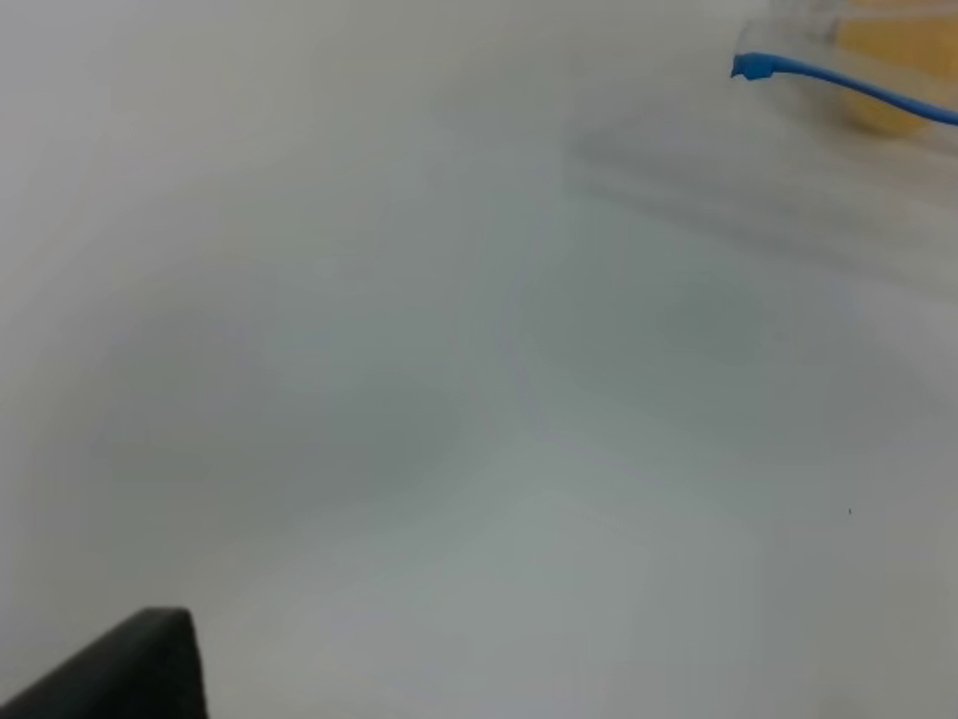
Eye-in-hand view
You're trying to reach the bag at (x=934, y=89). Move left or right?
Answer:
Right!
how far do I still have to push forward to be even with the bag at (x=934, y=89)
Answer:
38.7 cm or so.
